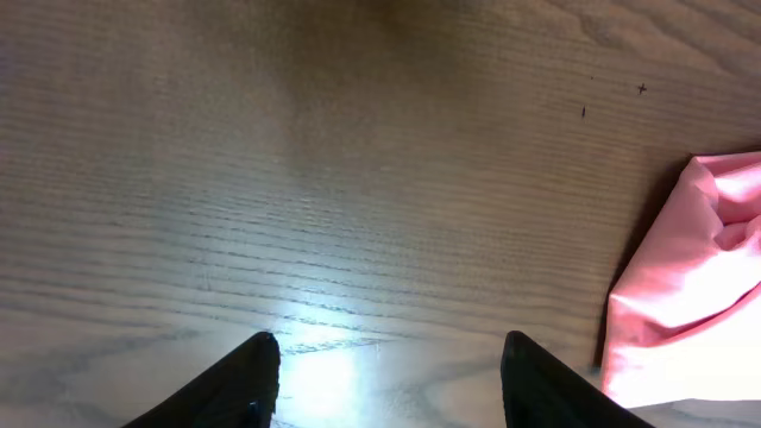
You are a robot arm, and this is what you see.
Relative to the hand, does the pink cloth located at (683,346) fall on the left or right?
To line up with the pink cloth located at (683,346), the gripper must shift right.
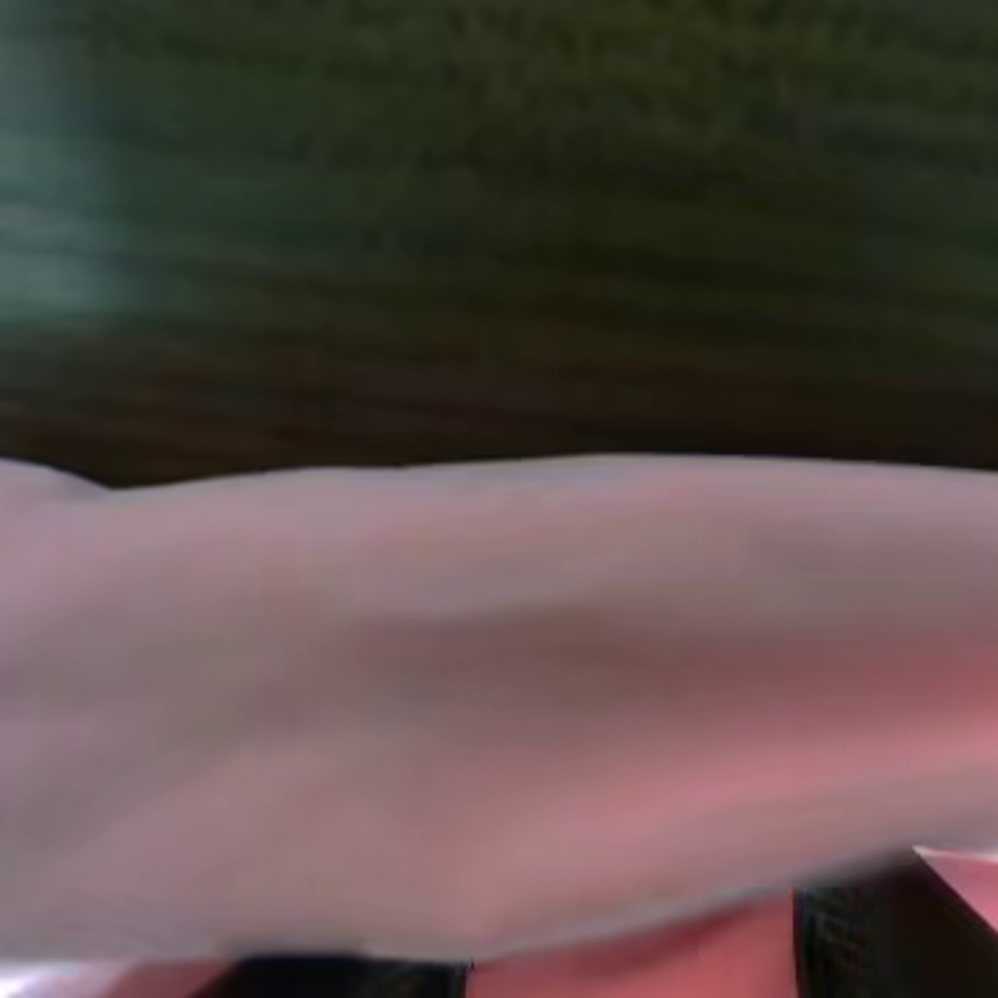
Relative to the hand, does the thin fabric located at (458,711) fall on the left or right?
To line up with the thin fabric located at (458,711), the gripper must shift left.
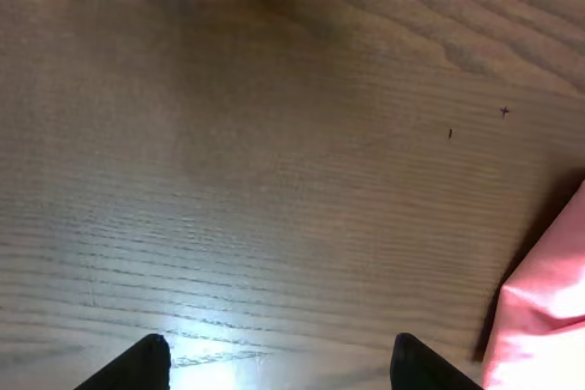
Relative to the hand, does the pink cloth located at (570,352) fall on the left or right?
To line up with the pink cloth located at (570,352), the gripper must shift right.
